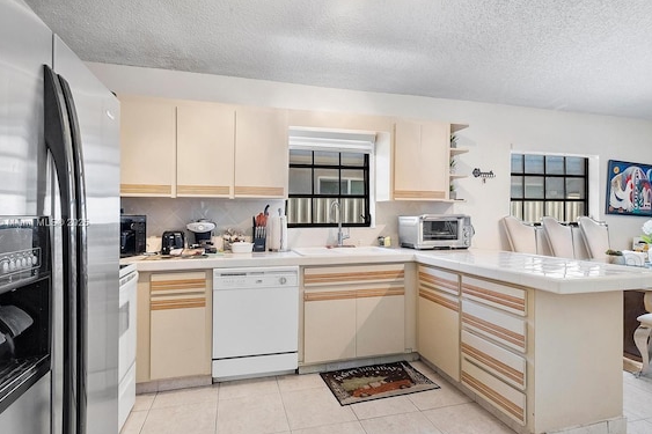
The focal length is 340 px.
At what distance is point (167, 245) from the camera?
265 centimetres

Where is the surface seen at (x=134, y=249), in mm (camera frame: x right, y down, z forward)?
(-1444, 247, 2494)

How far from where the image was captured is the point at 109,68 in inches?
113

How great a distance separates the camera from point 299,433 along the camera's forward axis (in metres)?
1.93

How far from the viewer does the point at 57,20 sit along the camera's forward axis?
7.55 feet

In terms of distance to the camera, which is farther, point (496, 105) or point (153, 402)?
point (496, 105)

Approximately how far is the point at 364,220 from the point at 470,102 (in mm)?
1825

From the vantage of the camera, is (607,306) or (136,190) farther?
(136,190)

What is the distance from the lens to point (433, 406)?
224 cm

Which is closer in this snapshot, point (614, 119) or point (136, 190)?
point (136, 190)

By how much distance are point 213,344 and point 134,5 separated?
7.78 feet

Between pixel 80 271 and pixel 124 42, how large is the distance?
2.56 meters

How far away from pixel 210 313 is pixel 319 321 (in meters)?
0.83

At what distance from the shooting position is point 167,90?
2.98 m

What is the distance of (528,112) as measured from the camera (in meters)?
4.14

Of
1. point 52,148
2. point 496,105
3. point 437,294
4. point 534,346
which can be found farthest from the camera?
point 496,105

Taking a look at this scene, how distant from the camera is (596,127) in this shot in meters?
4.46

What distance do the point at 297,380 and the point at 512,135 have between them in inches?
140

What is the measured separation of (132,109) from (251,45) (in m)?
1.05

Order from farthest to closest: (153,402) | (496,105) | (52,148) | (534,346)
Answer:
1. (496,105)
2. (153,402)
3. (534,346)
4. (52,148)

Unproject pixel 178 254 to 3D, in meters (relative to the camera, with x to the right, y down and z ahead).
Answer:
(-1.13, 0.29, 2.55)

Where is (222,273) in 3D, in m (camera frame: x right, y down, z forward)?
(-0.75, 0.41, 2.41)

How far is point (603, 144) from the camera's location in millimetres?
4486
